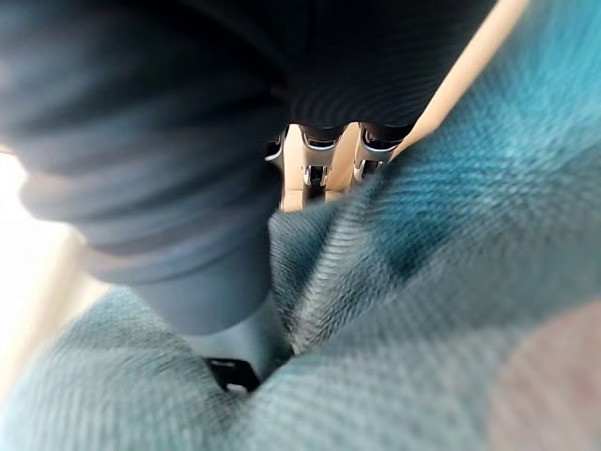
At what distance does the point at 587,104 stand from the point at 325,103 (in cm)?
4.8

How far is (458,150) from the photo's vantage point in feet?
0.23

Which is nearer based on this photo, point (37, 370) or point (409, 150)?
point (37, 370)

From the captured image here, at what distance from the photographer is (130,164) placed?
0.04 m

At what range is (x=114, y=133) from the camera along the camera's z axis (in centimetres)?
3.7

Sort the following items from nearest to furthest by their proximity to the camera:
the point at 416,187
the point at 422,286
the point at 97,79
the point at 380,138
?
the point at 97,79, the point at 422,286, the point at 416,187, the point at 380,138

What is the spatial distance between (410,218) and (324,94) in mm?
38

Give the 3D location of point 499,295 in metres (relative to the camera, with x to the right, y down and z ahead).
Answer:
(0.031, 0.009, 0.044)

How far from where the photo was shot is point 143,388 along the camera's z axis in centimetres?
6.2

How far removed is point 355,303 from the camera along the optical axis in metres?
0.08

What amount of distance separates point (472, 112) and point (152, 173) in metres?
0.07

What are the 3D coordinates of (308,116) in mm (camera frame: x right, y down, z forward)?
(4, -29, 69)

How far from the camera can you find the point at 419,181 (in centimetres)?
7.8

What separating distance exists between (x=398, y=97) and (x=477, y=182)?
0.03 m

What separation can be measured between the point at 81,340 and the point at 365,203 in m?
0.09

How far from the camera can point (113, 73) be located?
0.03 meters

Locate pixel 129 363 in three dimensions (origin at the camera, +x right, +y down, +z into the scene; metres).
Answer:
(-0.039, 0.030, 0.067)

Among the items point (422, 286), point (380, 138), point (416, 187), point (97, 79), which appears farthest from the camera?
point (380, 138)

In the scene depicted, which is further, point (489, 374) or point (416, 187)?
point (416, 187)

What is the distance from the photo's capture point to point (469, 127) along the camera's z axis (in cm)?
7.1

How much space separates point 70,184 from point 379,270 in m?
0.07

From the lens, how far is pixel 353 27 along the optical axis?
0.167 ft

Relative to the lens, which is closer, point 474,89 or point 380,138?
point 474,89
